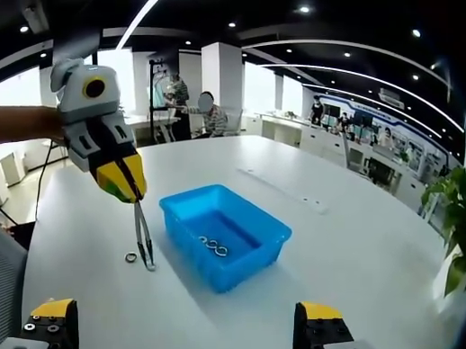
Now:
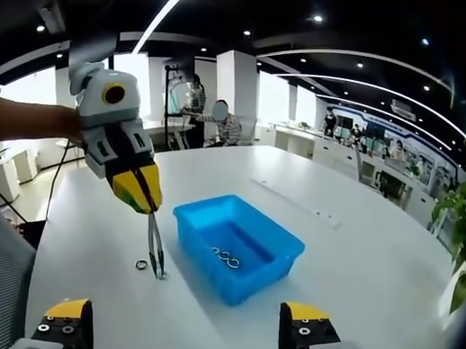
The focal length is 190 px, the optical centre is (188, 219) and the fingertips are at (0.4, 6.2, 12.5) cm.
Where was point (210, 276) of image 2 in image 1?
[199, 265]
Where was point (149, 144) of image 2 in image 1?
[131, 135]
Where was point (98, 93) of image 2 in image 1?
[78, 87]
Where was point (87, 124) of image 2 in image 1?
[69, 120]
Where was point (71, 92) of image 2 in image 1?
[52, 89]
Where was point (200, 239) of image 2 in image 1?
[186, 229]
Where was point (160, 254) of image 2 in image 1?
[148, 243]
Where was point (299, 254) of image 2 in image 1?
[286, 239]
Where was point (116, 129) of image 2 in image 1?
[97, 122]
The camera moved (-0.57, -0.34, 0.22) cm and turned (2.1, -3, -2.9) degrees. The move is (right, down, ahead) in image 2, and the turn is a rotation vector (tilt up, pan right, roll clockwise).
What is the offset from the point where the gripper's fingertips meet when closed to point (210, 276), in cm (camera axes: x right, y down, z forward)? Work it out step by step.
In image 1: (199, 265)
Lens distortion: small
Without the rotation = (199, 265) rotated by (-2.1, 3, 2.9) degrees = (207, 273)
Disparity in x = 207 - 210 = -3 px, too small to triangulate
Estimated depth ≈ 22.8 cm
Right of the camera ≈ 2.8 cm
Down from the camera ≈ 7.1 cm
Offset = (right, down, depth) - fingertips = (2.8, 7.1, 22.8) - (0.4, 6.2, 12.5) = (2.4, 0.9, 10.3) cm
If I closed now, would that point be between the fingertips? no
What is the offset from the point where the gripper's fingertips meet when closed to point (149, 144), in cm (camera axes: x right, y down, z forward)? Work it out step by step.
In image 1: (131, 135)
Lens distortion: too large to triangulate
Estimated depth ≈ 20.7 cm
Right of the camera ≈ -4.5 cm
Down from the camera ≈ -8.7 cm
Offset = (right, down, depth) - fingertips = (-4.5, -8.7, 20.7) - (0.4, 6.2, 12.5) = (-4.9, -14.9, 8.2) cm
If I closed now, would that point be between the fingertips? no
